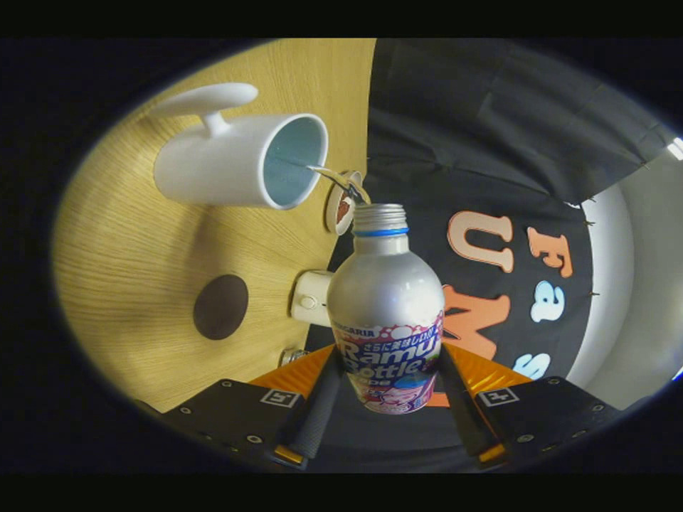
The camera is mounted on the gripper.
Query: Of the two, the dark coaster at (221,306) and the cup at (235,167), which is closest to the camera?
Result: The cup
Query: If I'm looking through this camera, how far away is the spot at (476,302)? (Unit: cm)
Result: 67.8 cm
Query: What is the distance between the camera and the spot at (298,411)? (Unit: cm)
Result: 6.9 cm
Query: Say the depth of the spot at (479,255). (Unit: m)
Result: 0.709 m
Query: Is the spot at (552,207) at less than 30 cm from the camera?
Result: No
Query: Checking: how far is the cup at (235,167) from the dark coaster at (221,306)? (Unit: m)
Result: 0.209 m
